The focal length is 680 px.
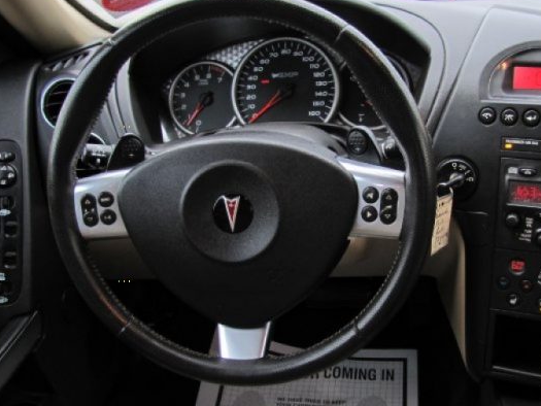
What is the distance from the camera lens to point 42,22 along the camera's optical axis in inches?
59.0

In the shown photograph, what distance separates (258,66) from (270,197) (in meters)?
0.49

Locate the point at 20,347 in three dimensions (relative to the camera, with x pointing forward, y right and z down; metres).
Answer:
(1.39, -0.50, 0.29)

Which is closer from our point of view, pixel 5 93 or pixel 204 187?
pixel 204 187

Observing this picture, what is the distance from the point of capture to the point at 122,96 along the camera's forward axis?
4.63 ft

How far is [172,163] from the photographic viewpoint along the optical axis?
3.35 feet

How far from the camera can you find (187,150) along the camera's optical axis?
1.02 m

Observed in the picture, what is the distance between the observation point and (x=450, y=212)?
1.24 m

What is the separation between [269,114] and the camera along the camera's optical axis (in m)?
1.39

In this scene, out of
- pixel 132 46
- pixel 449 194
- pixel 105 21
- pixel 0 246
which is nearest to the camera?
pixel 132 46

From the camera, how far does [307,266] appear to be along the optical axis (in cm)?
100

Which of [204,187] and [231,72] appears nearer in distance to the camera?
[204,187]

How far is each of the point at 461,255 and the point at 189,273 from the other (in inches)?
23.7

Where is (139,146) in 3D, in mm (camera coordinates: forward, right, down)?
(1087, -203, -87)

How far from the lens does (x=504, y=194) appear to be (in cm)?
124

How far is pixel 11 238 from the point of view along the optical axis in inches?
56.0

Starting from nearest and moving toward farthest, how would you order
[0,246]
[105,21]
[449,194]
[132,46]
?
[132,46], [449,194], [0,246], [105,21]

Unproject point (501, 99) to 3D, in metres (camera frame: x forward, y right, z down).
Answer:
(1.24, 0.42, -0.19)

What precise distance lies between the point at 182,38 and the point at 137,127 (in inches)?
7.8

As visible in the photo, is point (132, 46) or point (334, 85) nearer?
point (132, 46)

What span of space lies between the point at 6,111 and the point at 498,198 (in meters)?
1.02

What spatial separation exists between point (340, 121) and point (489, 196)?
1.07ft

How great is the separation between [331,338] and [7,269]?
75 centimetres
